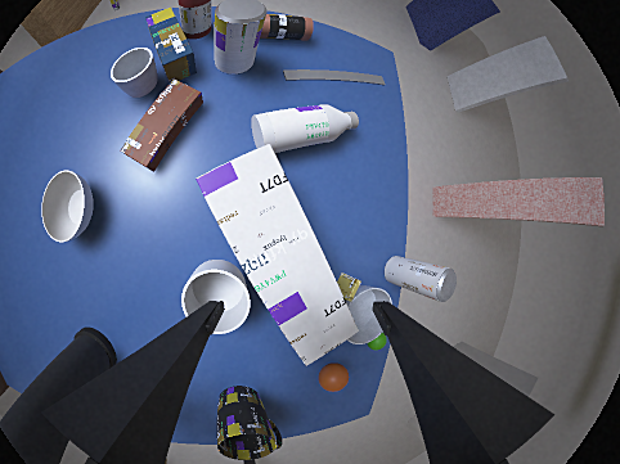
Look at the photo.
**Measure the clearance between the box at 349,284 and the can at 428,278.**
3.3 inches

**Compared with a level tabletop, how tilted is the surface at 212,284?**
0 deg

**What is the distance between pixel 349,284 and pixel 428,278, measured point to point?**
4.9 inches

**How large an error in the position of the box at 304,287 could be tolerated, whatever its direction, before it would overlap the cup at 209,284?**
0.4 inches

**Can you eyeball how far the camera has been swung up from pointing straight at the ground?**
21 deg

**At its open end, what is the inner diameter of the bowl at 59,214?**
3.7 inches

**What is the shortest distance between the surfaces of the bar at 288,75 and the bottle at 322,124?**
2.9 inches

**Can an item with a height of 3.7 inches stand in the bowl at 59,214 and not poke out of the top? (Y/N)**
N

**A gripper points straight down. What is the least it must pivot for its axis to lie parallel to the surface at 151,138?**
90 deg

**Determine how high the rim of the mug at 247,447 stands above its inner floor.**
4.4 inches

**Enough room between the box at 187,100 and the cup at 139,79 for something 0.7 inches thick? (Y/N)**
Y

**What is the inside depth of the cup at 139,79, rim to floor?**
2.1 inches

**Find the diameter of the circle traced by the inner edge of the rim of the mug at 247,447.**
3.4 inches

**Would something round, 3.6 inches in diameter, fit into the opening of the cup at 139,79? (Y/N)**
N

